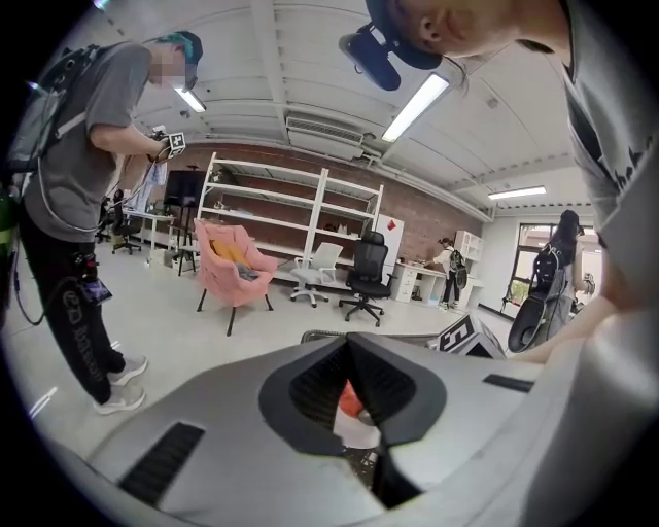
Input: How far does the spot at column 376, row 183 sit from the spot at column 383, row 229 in m?
Output: About 1.06 m
Input: What distance is the spot at column 383, row 229 from the camera at in m?
Output: About 2.60 m
Input: Find the distance between the spot at column 451, row 211 and the spot at column 275, row 279. (in m)
Output: About 4.25 m
Input: In this image, is the spot at column 451, row 211 over 2 m away from the camera? True or false?
Output: True
Input: What distance is there between the spot at column 415, row 259 and the spot at column 299, row 190 in m?
Output: About 2.83 m
Input: Would you say the spot at column 472, row 196 lies more than 1.7 m from where the camera is? True or false?
Output: True
Input: nearer the camera? the spot at column 415, row 259 or the spot at column 299, row 190
Output: The spot at column 299, row 190
